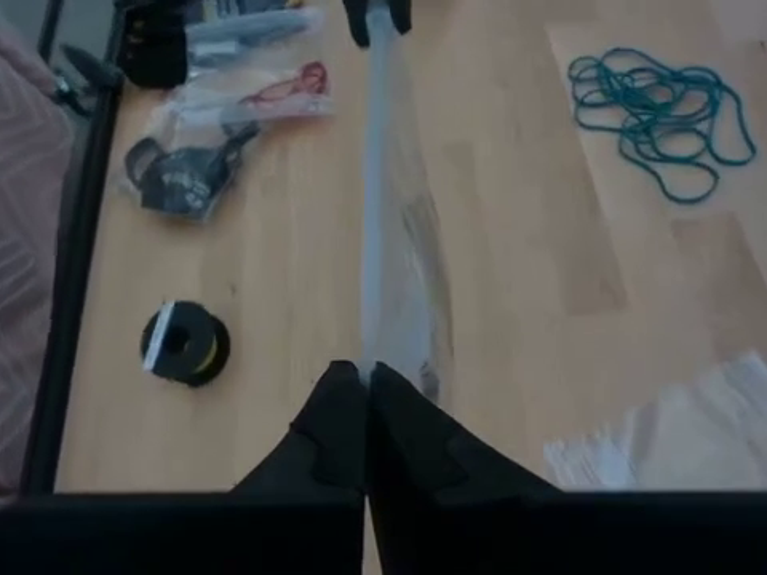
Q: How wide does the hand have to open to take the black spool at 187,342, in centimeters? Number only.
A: 7.5
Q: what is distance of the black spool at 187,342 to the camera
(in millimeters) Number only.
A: 424
